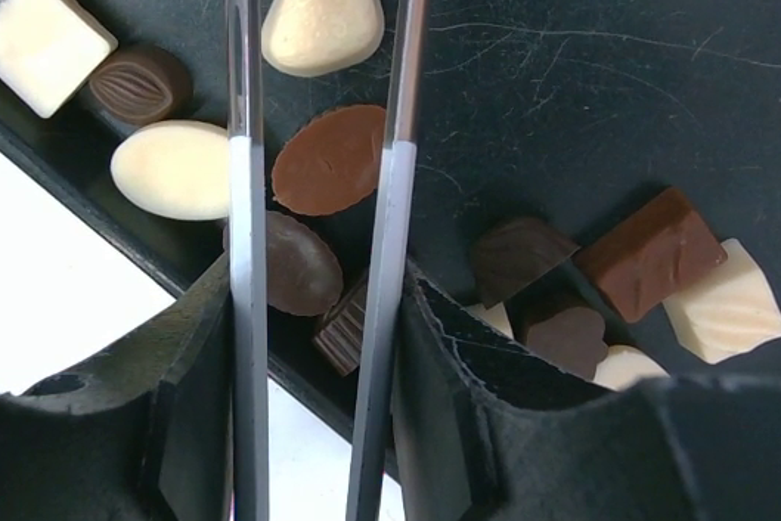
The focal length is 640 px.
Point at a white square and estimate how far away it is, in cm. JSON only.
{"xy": [42, 42], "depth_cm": 15.9}
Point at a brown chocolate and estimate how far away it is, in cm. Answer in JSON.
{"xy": [659, 251], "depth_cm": 17.2}
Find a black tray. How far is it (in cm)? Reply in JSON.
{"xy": [693, 8], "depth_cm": 16.7}
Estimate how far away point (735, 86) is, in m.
0.173
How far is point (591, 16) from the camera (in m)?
0.168
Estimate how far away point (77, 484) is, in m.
0.051
